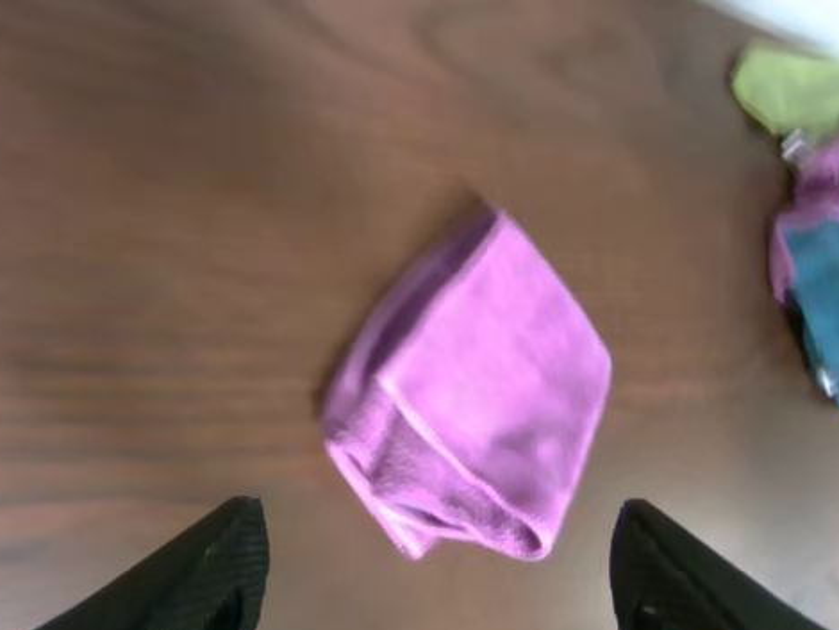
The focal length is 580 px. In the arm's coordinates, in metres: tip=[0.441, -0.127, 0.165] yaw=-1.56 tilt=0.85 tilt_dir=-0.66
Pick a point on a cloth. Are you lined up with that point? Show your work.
Cloth: at (473, 393)
Where the gripper would land, going straight down: (183, 463)
Offset right in the picture ≈ 0.120 m
Offset up in the picture ≈ 0.033 m
Picture right, in the arm's axes = (cos(yaw), sin(yaw)) = (cos(-1.56), sin(-1.56)) = (0.011, -1.000)
Picture up, in the arm's axes = (-sin(yaw), cos(yaw)) = (1.000, 0.011)
Move = offset right × picture right + offset up × picture up = 0.120 × (0.011, -1.000) + 0.033 × (1.000, 0.011) = (0.034, -0.120) m
New position = tip + move = (0.441, -0.127) + (0.034, -0.120) = (0.475, -0.247) m
Distance to move = √(0.034² + (-0.120)²) = 0.125 m
Lined up (within 0.02 m)? 0.125 ≥ 0.02, so no
